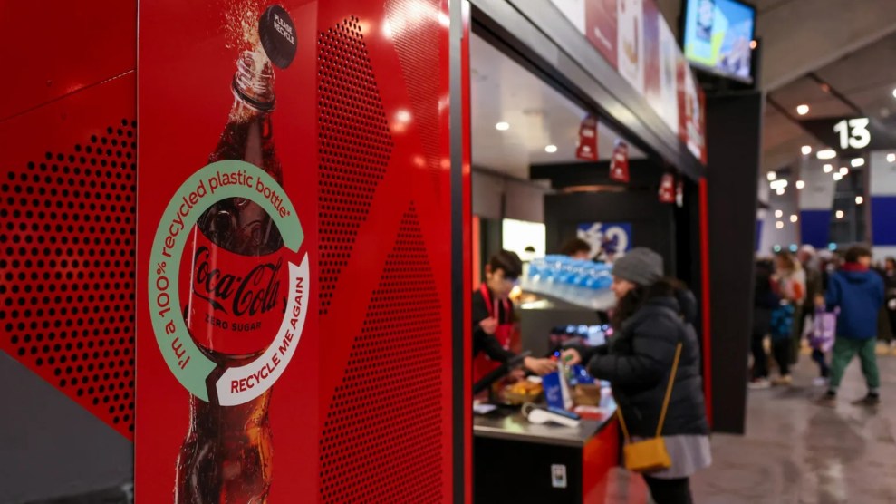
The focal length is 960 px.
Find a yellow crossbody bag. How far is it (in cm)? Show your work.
Position in the image: (654, 445)
Opposite edges: (638, 471), (680, 344)
Apparent size = √((680 − 638)² + (471 − 344)²) = 134 px
True size ≈ 69.6 cm
Distance from the camera = focal length × true size / apparent size = 960 × 69.6 / 134 = 498.6 cm
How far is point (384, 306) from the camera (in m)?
3.32
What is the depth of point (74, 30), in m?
2.65
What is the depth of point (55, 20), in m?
2.63
